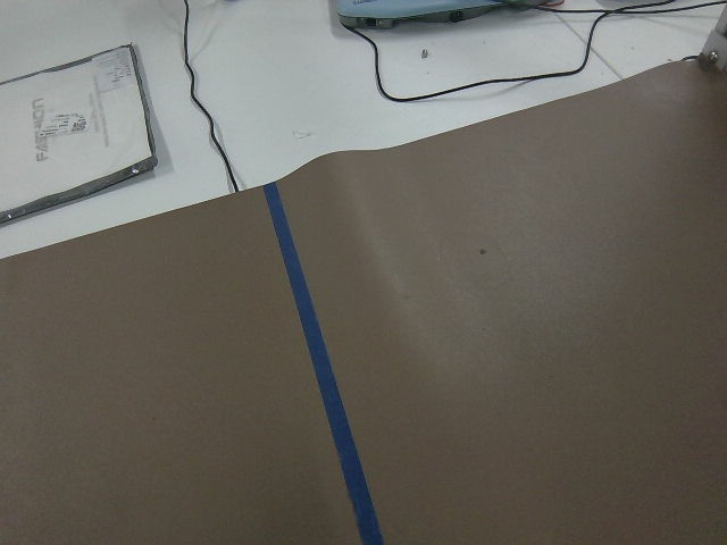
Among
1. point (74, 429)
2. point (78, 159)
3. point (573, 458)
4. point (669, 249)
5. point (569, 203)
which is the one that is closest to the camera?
point (573, 458)

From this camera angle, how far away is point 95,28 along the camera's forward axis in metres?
0.753

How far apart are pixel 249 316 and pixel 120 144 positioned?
0.376 meters

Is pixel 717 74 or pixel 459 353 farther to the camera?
pixel 717 74

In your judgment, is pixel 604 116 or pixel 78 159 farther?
pixel 78 159

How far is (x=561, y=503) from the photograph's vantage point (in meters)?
0.254

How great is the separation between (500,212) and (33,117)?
59.0cm

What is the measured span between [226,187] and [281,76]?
0.187 m

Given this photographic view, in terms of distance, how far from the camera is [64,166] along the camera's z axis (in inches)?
23.11

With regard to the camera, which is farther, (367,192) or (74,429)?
(367,192)

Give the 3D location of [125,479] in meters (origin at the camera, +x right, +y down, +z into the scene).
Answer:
(-0.127, 0.109, 0.282)

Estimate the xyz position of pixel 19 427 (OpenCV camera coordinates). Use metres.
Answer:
(-0.199, 0.088, 0.304)

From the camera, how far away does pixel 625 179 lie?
368 mm

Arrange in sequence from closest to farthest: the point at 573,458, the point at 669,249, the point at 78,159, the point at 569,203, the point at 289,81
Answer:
the point at 573,458 < the point at 669,249 < the point at 569,203 < the point at 78,159 < the point at 289,81

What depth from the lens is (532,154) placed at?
1.276 ft

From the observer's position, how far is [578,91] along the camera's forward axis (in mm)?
589

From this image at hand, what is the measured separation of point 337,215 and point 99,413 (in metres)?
0.194

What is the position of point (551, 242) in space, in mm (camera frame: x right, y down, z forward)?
(122, -22, 344)

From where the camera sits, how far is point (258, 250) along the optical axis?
0.362 metres

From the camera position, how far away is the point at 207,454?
0.285 meters

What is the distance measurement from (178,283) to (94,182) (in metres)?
0.288

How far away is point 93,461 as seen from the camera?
0.947 ft

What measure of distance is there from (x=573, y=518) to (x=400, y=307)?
144 mm
